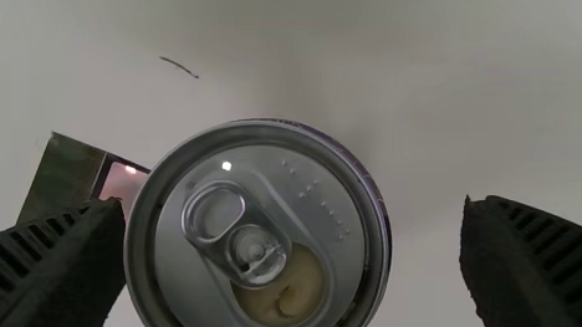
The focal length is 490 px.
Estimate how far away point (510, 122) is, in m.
0.255
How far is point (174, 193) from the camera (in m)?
0.111
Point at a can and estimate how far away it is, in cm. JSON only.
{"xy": [259, 233], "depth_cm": 10.8}
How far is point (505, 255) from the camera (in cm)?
9.3
